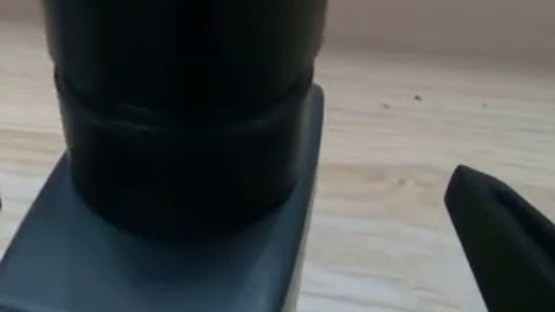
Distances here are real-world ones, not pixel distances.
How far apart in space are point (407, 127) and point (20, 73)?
0.18m

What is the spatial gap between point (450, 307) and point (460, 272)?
0.01 metres

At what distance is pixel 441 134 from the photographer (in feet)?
0.84

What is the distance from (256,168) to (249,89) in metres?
0.01

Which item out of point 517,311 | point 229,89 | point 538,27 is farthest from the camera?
point 538,27

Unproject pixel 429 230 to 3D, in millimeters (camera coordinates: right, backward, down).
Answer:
(52, -216, 27)

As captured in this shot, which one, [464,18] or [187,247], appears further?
[464,18]

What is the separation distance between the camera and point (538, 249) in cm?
10.3

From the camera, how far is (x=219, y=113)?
64mm

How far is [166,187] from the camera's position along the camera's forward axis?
6.9 centimetres

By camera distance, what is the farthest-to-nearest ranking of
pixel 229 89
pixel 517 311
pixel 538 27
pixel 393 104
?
pixel 538 27, pixel 393 104, pixel 517 311, pixel 229 89

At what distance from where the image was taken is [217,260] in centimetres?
7.3

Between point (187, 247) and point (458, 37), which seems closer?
point (187, 247)

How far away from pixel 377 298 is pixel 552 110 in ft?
0.44

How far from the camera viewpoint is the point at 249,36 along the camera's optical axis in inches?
2.33

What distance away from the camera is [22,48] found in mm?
290

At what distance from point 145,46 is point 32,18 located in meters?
0.29

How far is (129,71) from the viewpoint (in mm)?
60

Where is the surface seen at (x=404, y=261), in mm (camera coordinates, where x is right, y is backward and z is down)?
(42, -204, 36)

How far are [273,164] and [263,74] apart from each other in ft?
0.05

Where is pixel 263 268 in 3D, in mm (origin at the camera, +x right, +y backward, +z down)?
(-2, -72, 14)

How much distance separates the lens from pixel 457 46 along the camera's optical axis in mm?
305

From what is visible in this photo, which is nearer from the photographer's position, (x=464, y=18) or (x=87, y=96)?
(x=87, y=96)
